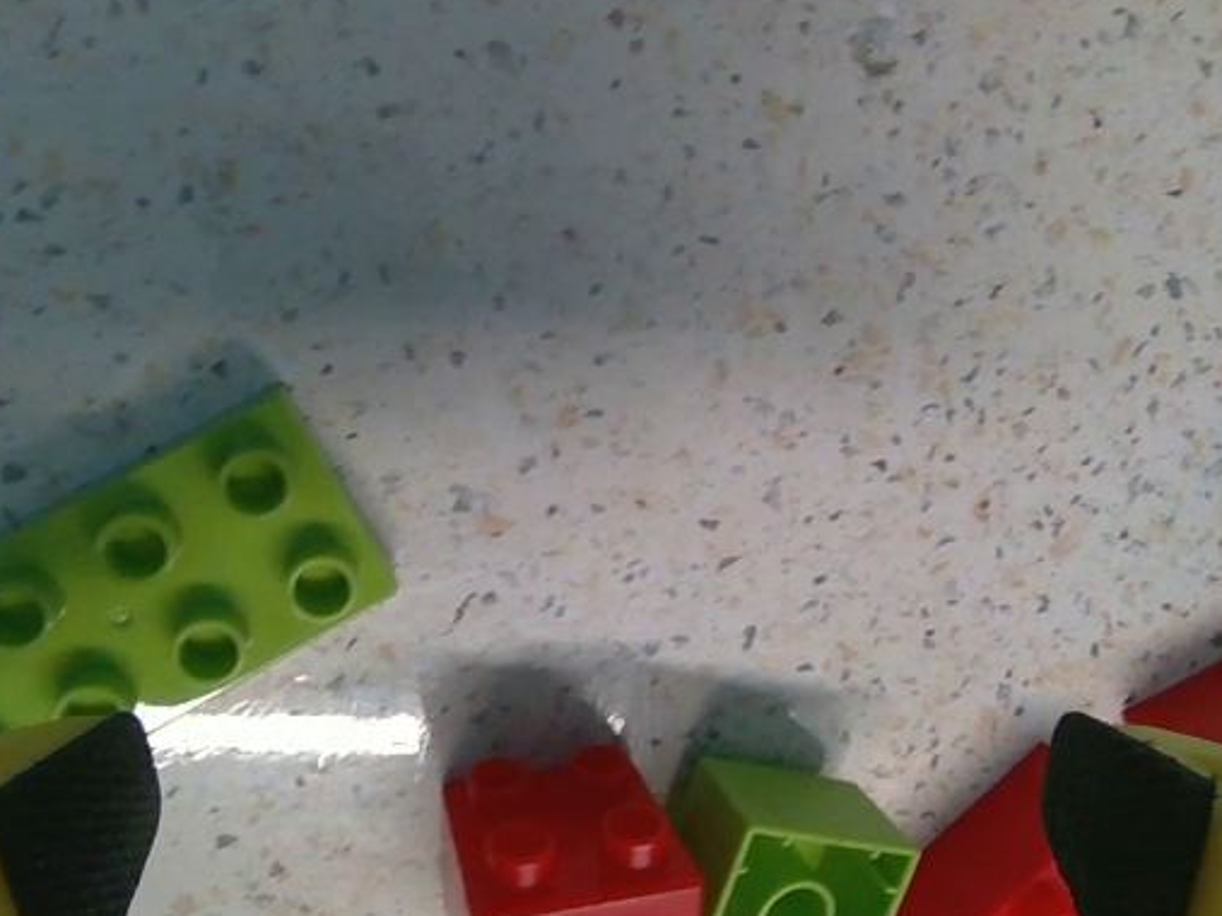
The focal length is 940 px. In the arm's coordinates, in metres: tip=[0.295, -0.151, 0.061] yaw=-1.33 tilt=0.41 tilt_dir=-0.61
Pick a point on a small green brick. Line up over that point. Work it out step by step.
Small green brick: pixel (794, 909)
Going straight down, the gripper lands at: (497, 587)
Gap right in the picture ≈ 0.043 m
Gap up in the picture ≈ -0.053 m
Picture right, in the arm's axes = (cos(yaw), sin(yaw)) = (cos(-1.33), sin(-1.33)) = (0.238, -0.971)
Picture up, in the arm's axes = (-sin(yaw), cos(yaw)) = (0.971, 0.238)
Move = gap right * picture right + gap up * picture up = 0.043 * (0.238, -0.971) + (-0.053) * (0.971, 0.238) = (-0.041, -0.054) m
New position = tip + move = (0.295, -0.151) + (-0.041, -0.054) = (0.254, -0.205) m
Length of the move = sqrt((-0.041)^2 + (-0.054)^2) = 0.068 m
Already lined up (within 0.02 m)? 0.068 >= 0.02, so no
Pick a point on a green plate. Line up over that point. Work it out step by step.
Green plate: pixel (107, 584)
Going straight down, the gripper lands at: (497, 587)
Gap right in the picture ≈ -0.051 m
Gap up in the picture ≈ 0.009 m
Picture right, in the arm's axes = (cos(yaw), sin(yaw)) = (cos(-1.33), sin(-1.33)) = (0.238, -0.971)
Picture up, in the arm's axes = (-sin(yaw), cos(yaw)) = (0.971, 0.238)
Move = gap right * picture right + gap up * picture up = -0.051 * (0.238, -0.971) + 0.009 * (0.971, 0.238) = (-0.003, 0.052) m
New position = tip + move = (0.295, -0.151) + (-0.003, 0.052) = (0.292, -0.099) m
Length of the move = sqrt((-0.003)^2 + 0.052^2) = 0.052 m
Already lined up (within 0.02 m)? 0.052 >= 0.02, so no
